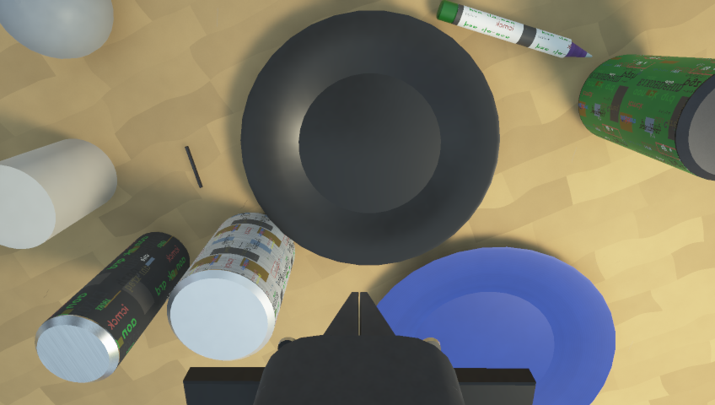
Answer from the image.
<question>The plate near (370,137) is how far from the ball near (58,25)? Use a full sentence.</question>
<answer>The 3D distance between the ball near (58,25) and the plate near (370,137) comes to 0.224 m.</answer>
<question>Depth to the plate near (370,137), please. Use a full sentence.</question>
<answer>The distance from the camera to the plate near (370,137) comes out to 0.356 m.</answer>
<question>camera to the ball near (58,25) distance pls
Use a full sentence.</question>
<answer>The image puts the ball near (58,25) at a depth of 0.273 m.</answer>
